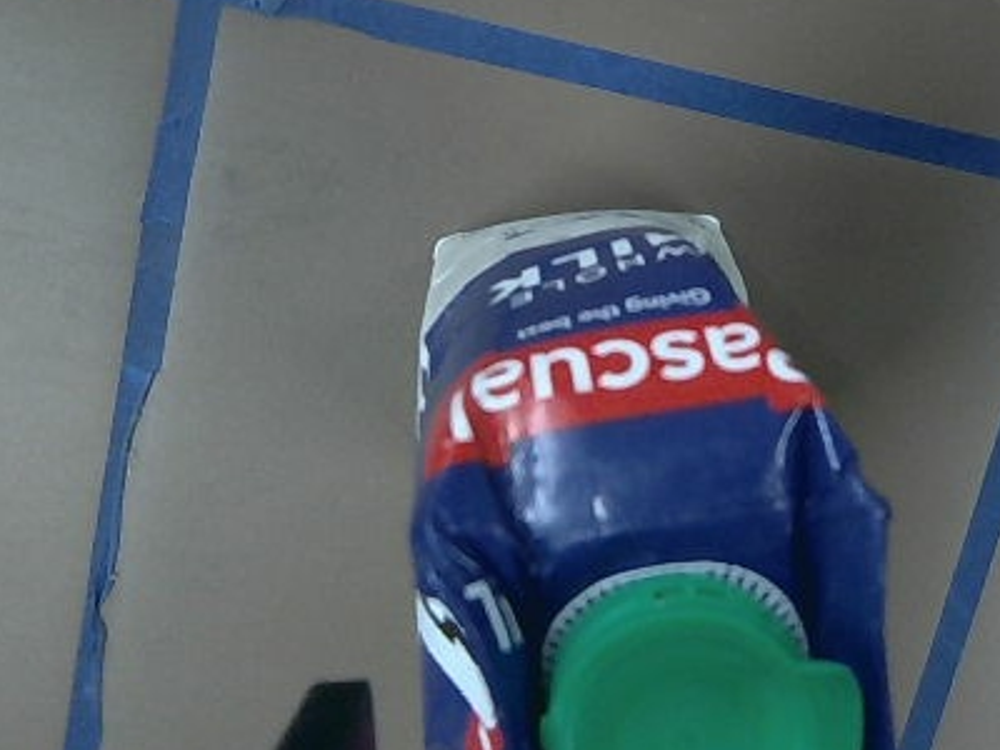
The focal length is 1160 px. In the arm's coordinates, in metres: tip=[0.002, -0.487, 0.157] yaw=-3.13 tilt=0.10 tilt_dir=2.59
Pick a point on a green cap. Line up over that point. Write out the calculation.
Green cap: pixel (698, 723)
Spot straight below the gripper: (715, 701)
Gap right in the picture ≈ -0.007 m
Gap up in the picture ≈ 0.015 m
Picture right, in the arm's axes = (cos(yaw), sin(yaw)) = (cos(-3.13), sin(-3.13)) = (-1.000, -0.012)
Picture up, in the arm's axes = (-sin(yaw), cos(yaw)) = (0.012, -1.000)
Move = gap right × picture right + gap up × picture up = -0.007 × (-1.000, -0.012) + 0.015 × (0.012, -1.000) = (0.007, -0.015) m
New position = tip + move = (0.002, -0.487) + (0.007, -0.015) = (0.009, -0.502) m
Length of the move = √(0.007² + (-0.015)²) = 0.017 m
Lined up before moving (within 0.02 m)? 0.017 < 0.02, so yes
